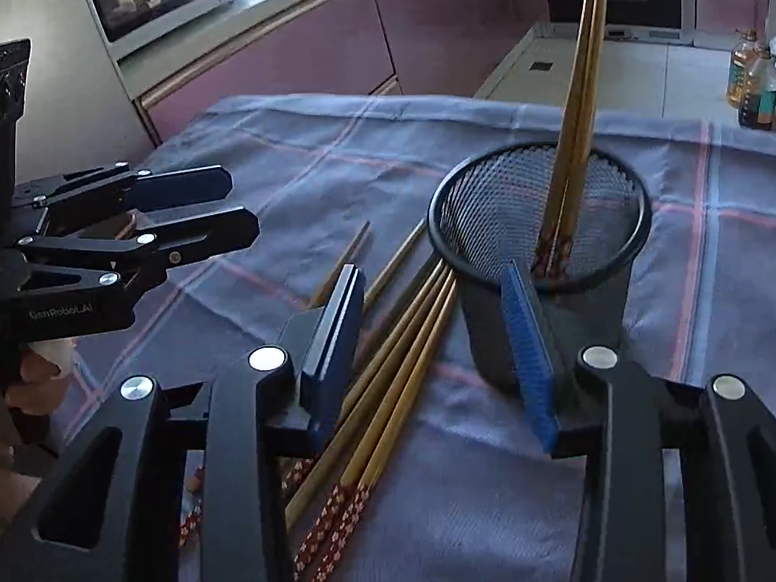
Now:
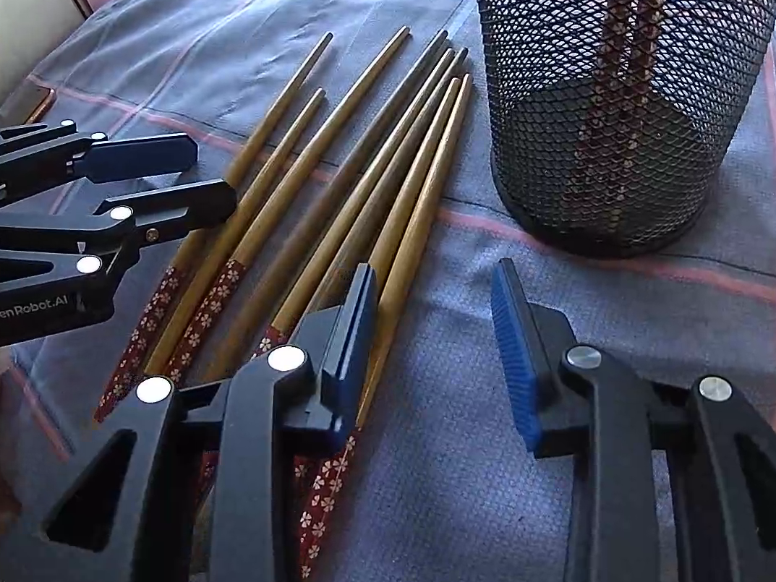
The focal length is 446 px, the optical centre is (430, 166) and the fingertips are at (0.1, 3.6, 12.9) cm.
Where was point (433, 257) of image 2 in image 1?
[426, 392]
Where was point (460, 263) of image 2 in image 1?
[442, 397]
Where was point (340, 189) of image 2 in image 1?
[370, 348]
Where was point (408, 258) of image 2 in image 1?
[411, 393]
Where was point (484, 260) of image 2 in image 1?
[458, 396]
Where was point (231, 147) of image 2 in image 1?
[295, 305]
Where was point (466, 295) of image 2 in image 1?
[444, 416]
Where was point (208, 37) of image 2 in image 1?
[272, 205]
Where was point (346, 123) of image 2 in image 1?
[378, 297]
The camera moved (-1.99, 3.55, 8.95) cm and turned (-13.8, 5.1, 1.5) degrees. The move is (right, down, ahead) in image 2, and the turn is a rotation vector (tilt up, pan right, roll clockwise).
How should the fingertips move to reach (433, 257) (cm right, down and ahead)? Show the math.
In image 1: (426, 392)
Lens distortion: noticeable, but triangulation still works here
Without the rotation = (426, 392) rotated by (13.8, -5.1, -1.5) degrees = (392, 271)
Parallax in x = 392 - 433 = -41 px
Pixels from centre = 392 - 430 = -38 px
Depth = (focal length * move right - pixels from centre * move ahead) / parallax = (446 * (-1.99) - (-38) * 8.95) / (-41) = (-887.54 - (-340.1)) / (-41) = -547.44 / (-41) = 13.4 cm
Right of the camera = (x - centre x) * depth / focal length = (433 - 430) * 13.4 / 446 = 0.1 cm
Down from the camera = (y - centre y) * depth / focal length = (257 - 166) * 13.4 / 446 = 2.7 cm
Offset = (right, down, depth) - fingertips = (0.1, 2.7, 13.4) - (0.1, 3.6, 12.9) = (0.0, -0.9, 0.5) cm
Between the fingers? maybe
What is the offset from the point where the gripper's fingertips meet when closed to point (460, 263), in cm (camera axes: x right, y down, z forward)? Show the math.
In image 1: (442, 397)
Lens distortion: noticeable, but triangulation still works here
Without the rotation = (442, 397) rotated by (13.8, -5.1, -1.5) degrees = (407, 274)
Parallax in x = 407 - 460 = -53 px
Pixels from centre = 407 - 430 = -23 px
Depth = (focal length * move right - pixels from centre * move ahead) / parallax = (446 * (-1.99) - (-23) * 8.95) / (-53) = (-887.54 - (-205.85)) / (-53) = -681.69 / (-53) = 12.9 cm
Right of the camera = (x - centre x) * depth / focal length = (460 - 430) * 12.9 / 446 = 0.9 cm
Down from the camera = (y - centre y) * depth / focal length = (263 - 166) * 12.9 / 446 = 2.8 cm
Offset = (right, down, depth) - fingertips = (0.9, 2.8, 12.9) - (0.1, 3.6, 12.9) = (0.8, -0.8, 0.0) cm
Between the fingers? yes
